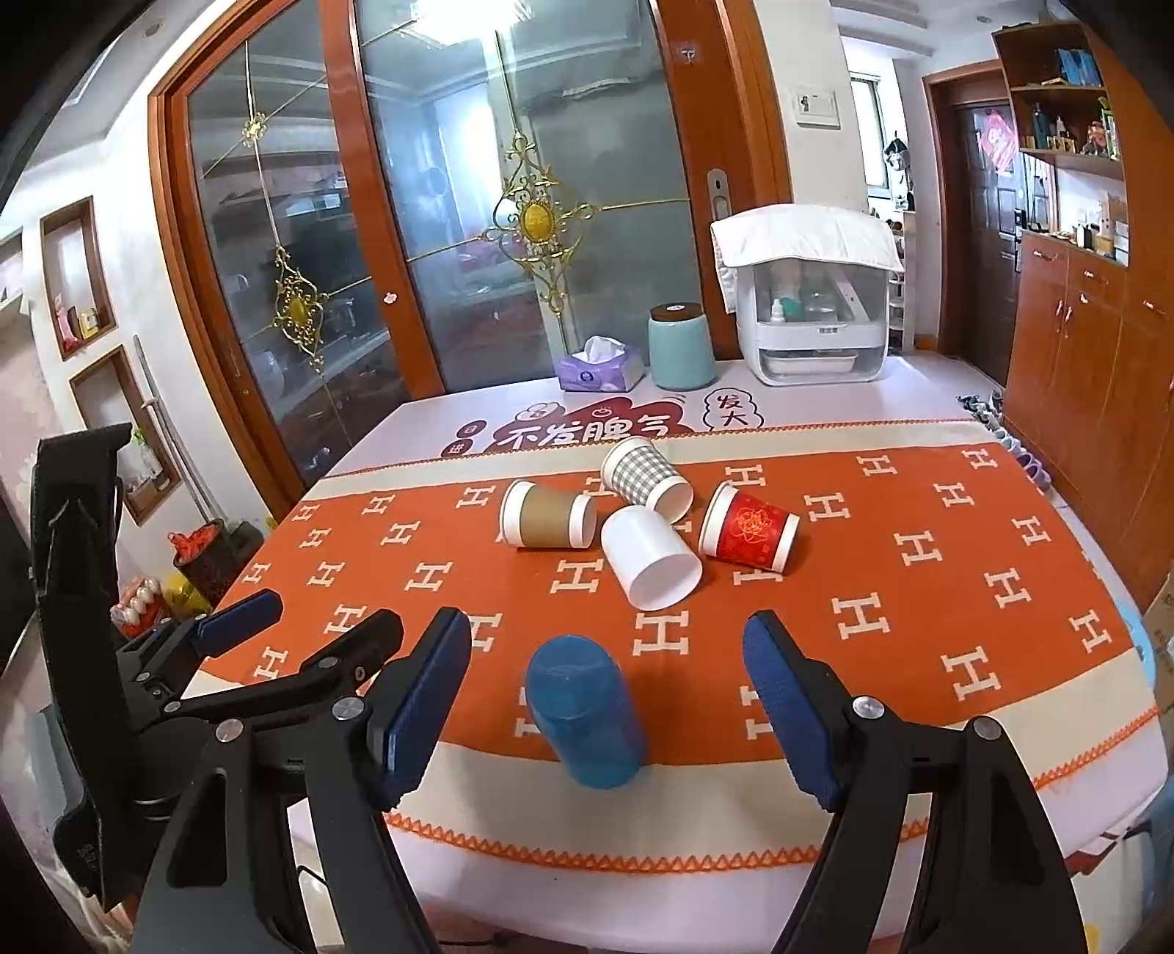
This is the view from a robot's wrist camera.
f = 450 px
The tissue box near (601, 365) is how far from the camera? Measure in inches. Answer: Somewhere near 30.5 in.
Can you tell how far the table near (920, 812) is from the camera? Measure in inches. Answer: Maybe 7.5 in.
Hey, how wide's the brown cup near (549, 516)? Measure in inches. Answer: Around 2.4 in across.
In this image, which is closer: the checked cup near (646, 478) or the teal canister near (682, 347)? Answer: It looks like the checked cup is nearer.
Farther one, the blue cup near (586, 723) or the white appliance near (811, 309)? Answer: Looks like the white appliance.
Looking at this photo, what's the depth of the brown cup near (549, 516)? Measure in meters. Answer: The camera is 0.443 m from the brown cup near (549, 516).
